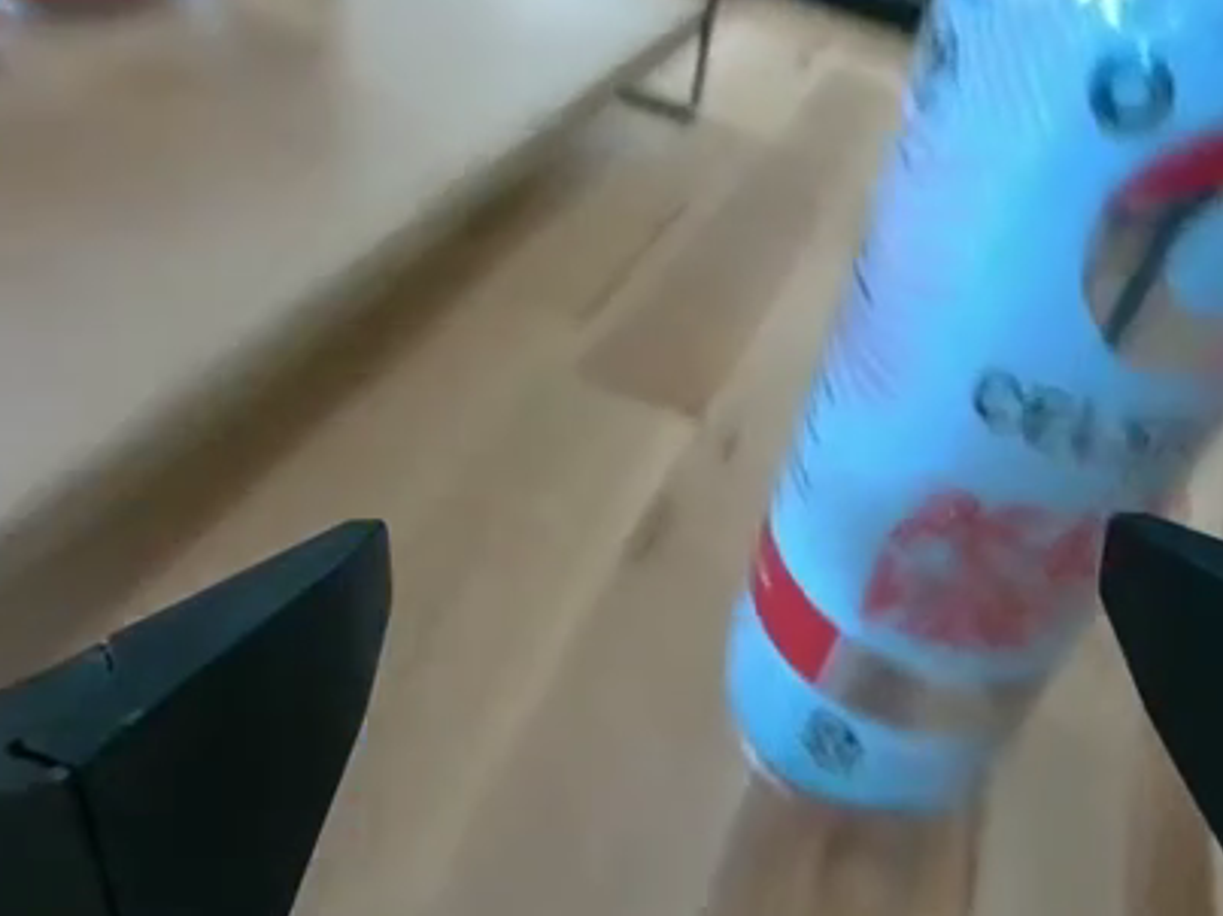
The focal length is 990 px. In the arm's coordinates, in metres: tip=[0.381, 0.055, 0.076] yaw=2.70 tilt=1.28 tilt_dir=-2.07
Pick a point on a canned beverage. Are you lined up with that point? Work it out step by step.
Canned beverage: pixel (1200, 50)
Spot straight below the gripper: below the image
Offset right in the image ≈ 0.033 m
Offset up in the image ≈ 0.020 m
Image right, in the arm's axes = (cos(yaw), sin(yaw)) = (cos(2.70), sin(2.70)) = (-0.904, 0.427)
Image up, in the arm's axes = (-sin(yaw), cos(yaw)) = (-0.427, -0.904)
Move = offset right × image right + offset up × image up = 0.033 × (-0.904, 0.427) + 0.020 × (-0.427, -0.904) = (-0.038, -0.004) m
Target = tip + move = (0.381, 0.055) + (-0.038, -0.004) = (0.343, 0.051) m
Length of the move = √((-0.038)² + (-0.004)²) = 0.038 m
Lined up (within 0.02 m)? 0.038 ≥ 0.02, so no
